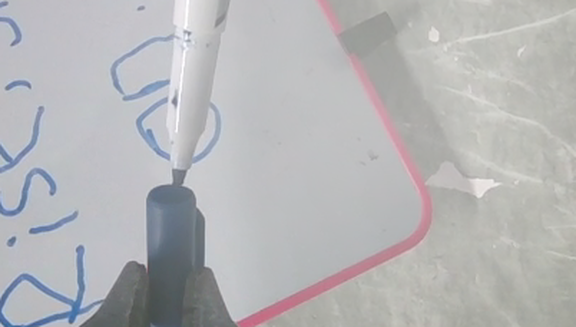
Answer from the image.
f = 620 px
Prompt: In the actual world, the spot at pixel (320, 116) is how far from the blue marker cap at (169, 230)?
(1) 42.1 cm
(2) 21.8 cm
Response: 2

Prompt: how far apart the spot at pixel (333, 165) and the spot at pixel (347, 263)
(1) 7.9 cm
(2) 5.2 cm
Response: 2

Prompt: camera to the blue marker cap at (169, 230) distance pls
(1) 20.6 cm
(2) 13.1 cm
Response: 2

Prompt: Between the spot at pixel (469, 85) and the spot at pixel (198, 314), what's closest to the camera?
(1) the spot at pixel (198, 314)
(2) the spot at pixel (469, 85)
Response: 1

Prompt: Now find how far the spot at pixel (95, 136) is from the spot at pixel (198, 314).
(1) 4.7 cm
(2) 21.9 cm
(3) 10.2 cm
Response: 2

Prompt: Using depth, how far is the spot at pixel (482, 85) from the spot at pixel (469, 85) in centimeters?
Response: 0.7 cm

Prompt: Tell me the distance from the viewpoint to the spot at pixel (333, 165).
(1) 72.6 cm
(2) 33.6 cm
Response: 2

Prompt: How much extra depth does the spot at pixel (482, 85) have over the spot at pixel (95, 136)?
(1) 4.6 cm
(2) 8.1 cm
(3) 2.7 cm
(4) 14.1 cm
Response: 1

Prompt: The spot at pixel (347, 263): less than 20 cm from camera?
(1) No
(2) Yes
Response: 1

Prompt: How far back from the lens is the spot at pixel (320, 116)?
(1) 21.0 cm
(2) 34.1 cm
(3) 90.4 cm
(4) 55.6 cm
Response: 2

